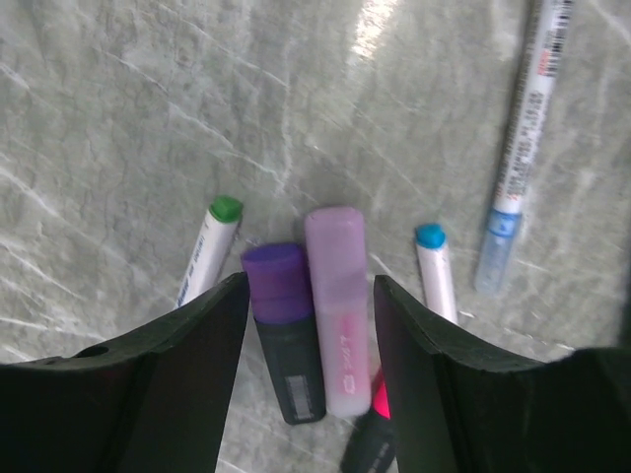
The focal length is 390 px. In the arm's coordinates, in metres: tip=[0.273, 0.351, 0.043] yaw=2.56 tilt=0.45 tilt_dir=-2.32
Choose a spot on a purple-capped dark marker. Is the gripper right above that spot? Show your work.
Purple-capped dark marker: at (283, 330)
Going straight down, the gripper lands at: (307, 267)
Offset right in the image ≈ -0.012 m
Offset up in the image ≈ -0.032 m
Image right, in the arm's axes = (cos(yaw), sin(yaw)) = (cos(2.56), sin(2.56)) = (-0.836, 0.549)
Image up, in the arm's axes = (-sin(yaw), cos(yaw)) = (-0.549, -0.836)
Move = offset right · image right + offset up · image up = -0.012 · (-0.836, 0.549) + (-0.032) · (-0.549, -0.836) = (0.028, 0.020) m
Goal = tip + move = (0.273, 0.351) + (0.028, 0.020) = (0.301, 0.371) m
Length of the move = √(0.028² + 0.020²) = 0.034 m
Lined up (within 0.02 m)? 0.034 ≥ 0.02, so no
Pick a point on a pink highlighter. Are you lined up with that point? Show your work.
Pink highlighter: at (337, 310)
Going straight down, the gripper lands at: (307, 267)
Offset right in the image ≈ 0.012 m
Offset up in the image ≈ -0.021 m
Image right, in the arm's axes = (cos(yaw), sin(yaw)) = (cos(2.56), sin(2.56)) = (-0.836, 0.549)
Image up, in the arm's axes = (-sin(yaw), cos(yaw)) = (-0.549, -0.836)
Move = offset right · image right + offset up · image up = 0.012 · (-0.836, 0.549) + (-0.021) · (-0.549, -0.836) = (0.001, 0.024) m
Goal = tip + move = (0.273, 0.351) + (0.001, 0.024) = (0.274, 0.375) m
Length of the move = √(0.001² + 0.024²) = 0.024 m
Lined up (within 0.02 m)? 0.024 ≥ 0.02, so no
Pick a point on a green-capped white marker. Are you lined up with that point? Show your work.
Green-capped white marker: at (209, 255)
Going straight down, the gripper lands at: (307, 267)
Offset right in the image ≈ -0.041 m
Offset up in the image ≈ 0.004 m
Image right, in the arm's axes = (cos(yaw), sin(yaw)) = (cos(2.56), sin(2.56)) = (-0.836, 0.549)
Image up, in the arm's axes = (-sin(yaw), cos(yaw)) = (-0.549, -0.836)
Move = offset right · image right + offset up · image up = -0.041 · (-0.836, 0.549) + 0.004 · (-0.549, -0.836) = (0.032, -0.026) m
Goal = tip + move = (0.273, 0.351) + (0.032, -0.026) = (0.305, 0.325) m
Length of the move = √(0.032² + (-0.026)²) = 0.041 m
Lined up (within 0.02 m)? 0.041 ≥ 0.02, so no
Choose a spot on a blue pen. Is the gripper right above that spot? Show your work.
Blue pen: at (518, 159)
Going straight down, the gripper lands at: (307, 267)
Offset right in the image ≈ 0.082 m
Offset up in the image ≈ 0.042 m
Image right, in the arm's axes = (cos(yaw), sin(yaw)) = (cos(2.56), sin(2.56)) = (-0.836, 0.549)
Image up, in the arm's axes = (-sin(yaw), cos(yaw)) = (-0.549, -0.836)
Move = offset right · image right + offset up · image up = 0.082 · (-0.836, 0.549) + 0.042 · (-0.549, -0.836) = (-0.092, 0.010) m
Goal = tip + move = (0.273, 0.351) + (-0.092, 0.010) = (0.181, 0.361) m
Length of the move = √((-0.092)² + 0.010²) = 0.093 m
Lined up (within 0.02 m)? 0.093 ≥ 0.02, so no
